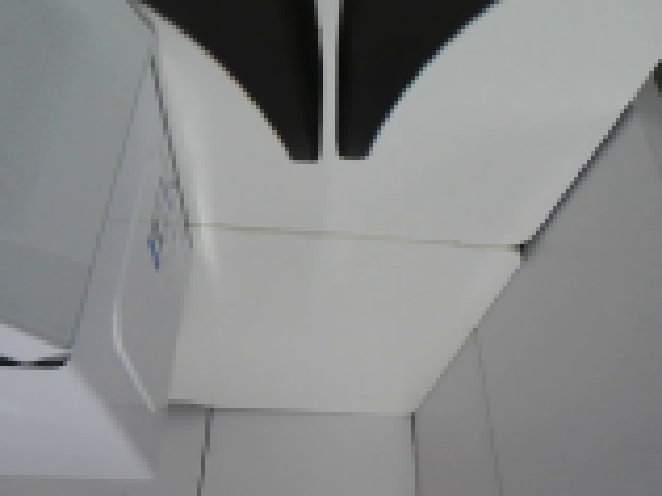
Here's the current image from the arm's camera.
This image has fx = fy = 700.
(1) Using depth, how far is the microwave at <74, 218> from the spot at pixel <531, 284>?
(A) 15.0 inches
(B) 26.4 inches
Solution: A
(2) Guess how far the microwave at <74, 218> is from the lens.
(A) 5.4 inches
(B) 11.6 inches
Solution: B
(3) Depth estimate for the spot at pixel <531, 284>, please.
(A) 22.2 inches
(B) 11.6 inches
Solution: A
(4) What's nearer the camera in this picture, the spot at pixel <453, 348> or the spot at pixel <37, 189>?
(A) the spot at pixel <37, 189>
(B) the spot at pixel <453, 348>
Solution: A
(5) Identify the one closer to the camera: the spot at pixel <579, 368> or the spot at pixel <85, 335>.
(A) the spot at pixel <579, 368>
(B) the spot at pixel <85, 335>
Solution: B
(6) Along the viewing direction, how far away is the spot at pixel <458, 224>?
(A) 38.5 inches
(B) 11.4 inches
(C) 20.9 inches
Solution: C
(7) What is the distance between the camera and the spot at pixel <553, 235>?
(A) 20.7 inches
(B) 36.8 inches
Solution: A
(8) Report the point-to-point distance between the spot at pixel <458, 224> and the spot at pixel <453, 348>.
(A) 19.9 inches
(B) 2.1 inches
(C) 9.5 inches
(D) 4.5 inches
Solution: C
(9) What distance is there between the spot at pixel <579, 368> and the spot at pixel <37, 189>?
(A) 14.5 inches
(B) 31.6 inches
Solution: A
